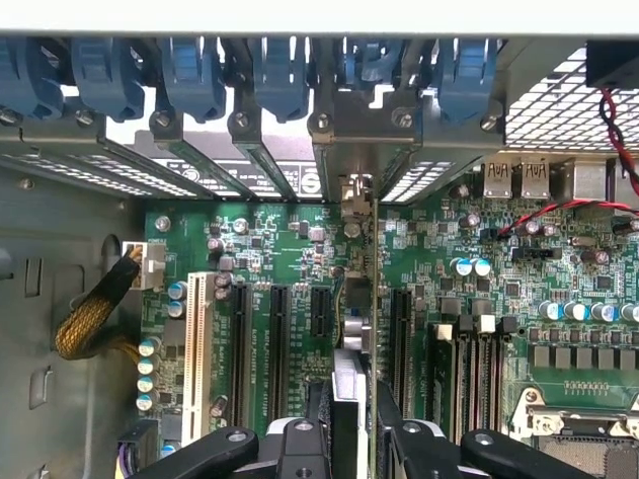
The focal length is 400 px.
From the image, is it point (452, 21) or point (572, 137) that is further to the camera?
point (572, 137)

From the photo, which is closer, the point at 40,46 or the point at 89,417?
the point at 40,46

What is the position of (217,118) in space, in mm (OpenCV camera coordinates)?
(-25, -29, 97)

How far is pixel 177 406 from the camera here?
20.6 cm

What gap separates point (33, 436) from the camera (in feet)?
0.481

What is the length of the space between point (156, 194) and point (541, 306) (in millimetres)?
203

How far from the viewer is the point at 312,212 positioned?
21.0 centimetres

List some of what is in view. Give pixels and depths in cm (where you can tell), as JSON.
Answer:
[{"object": "gpu", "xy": [350, 331]}, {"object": "motherboard", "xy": [287, 251], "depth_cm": 21.0}]

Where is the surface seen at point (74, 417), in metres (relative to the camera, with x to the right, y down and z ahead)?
(-0.106, 0.077, 0.169)

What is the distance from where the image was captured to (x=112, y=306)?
0.150 m

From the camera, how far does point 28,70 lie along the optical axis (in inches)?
3.48

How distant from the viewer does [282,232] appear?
8.28 inches

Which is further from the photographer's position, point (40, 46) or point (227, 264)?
point (227, 264)

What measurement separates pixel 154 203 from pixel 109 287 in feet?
0.236

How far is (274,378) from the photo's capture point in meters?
0.205

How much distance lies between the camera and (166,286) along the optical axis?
8.25 inches

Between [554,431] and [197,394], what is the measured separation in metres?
0.178
